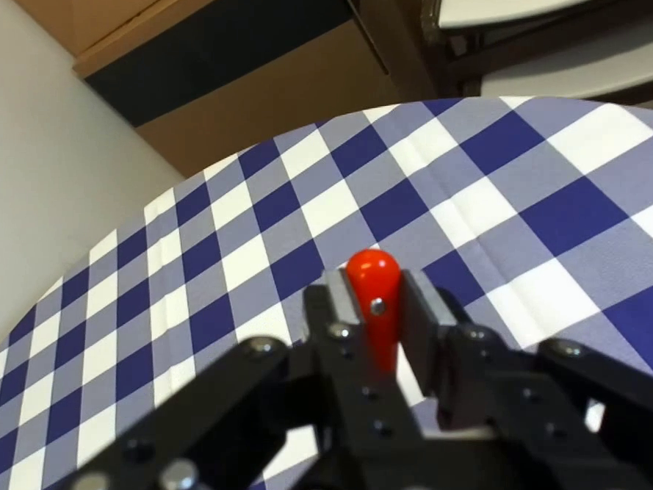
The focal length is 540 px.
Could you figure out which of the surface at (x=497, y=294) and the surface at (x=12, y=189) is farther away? The surface at (x=12, y=189)
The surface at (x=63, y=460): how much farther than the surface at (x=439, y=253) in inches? 3.0 inches
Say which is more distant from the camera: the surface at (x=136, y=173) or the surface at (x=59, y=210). The surface at (x=136, y=173)
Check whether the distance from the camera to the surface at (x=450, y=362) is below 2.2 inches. No
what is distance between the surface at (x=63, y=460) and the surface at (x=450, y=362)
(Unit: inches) 16.9 inches
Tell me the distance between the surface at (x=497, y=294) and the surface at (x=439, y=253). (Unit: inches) 2.0 inches
